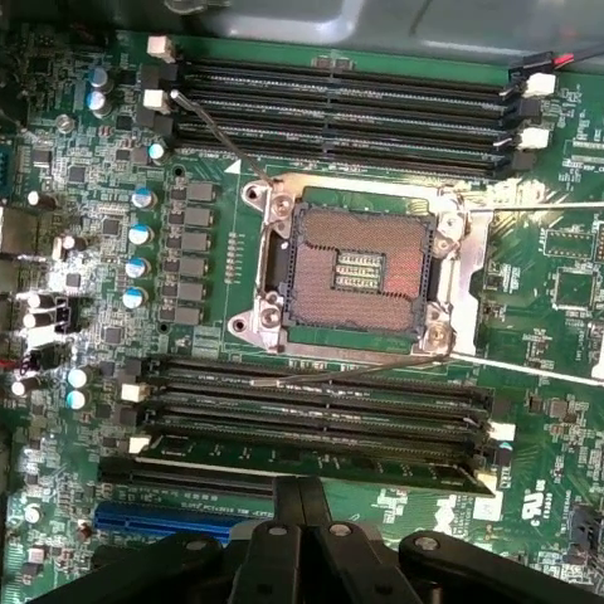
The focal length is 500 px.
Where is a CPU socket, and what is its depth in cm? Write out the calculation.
Position in the image: (355, 269)
Endpoints: (289, 262), (428, 278)
Span in the image = √((428 - 289)² + (278 - 262)²) = 140 px
Real span ≈ 5.8 cm
Depth = focal length × real span / span in the image = 500 × 5.8 / 140 = 20.7 cm
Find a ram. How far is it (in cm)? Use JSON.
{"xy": [388, 466], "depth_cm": 19.9}
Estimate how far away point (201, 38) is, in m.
0.205
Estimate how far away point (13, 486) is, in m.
0.219
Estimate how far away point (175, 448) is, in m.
0.194
